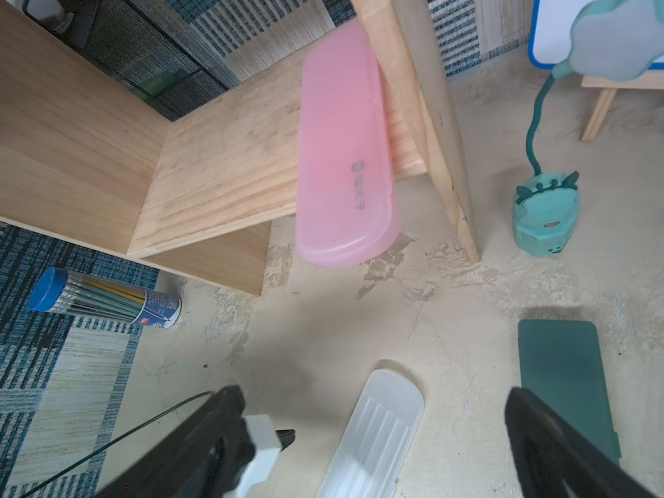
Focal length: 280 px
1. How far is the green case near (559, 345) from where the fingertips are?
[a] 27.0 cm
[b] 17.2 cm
[a]
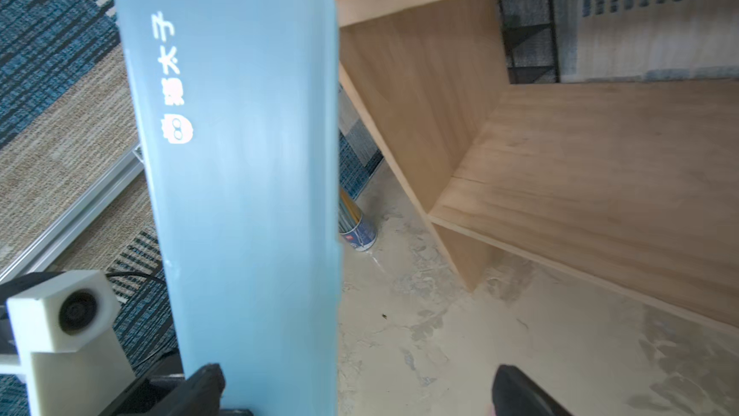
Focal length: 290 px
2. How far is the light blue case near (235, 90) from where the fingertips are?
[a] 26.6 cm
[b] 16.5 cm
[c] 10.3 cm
[c]
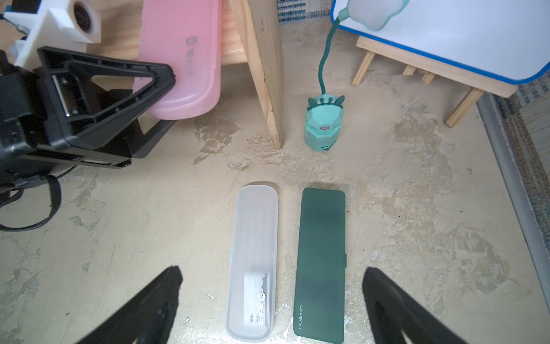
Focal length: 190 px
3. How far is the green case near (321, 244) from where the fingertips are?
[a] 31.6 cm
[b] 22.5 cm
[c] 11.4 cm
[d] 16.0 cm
[b]
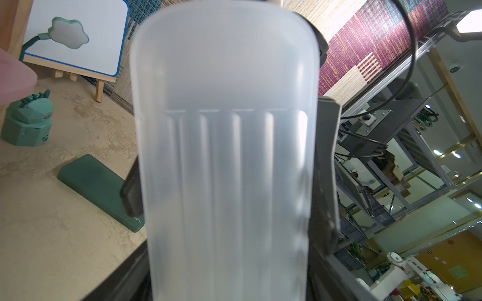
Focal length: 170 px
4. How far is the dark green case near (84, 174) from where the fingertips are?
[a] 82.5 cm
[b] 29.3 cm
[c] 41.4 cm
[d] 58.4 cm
[c]
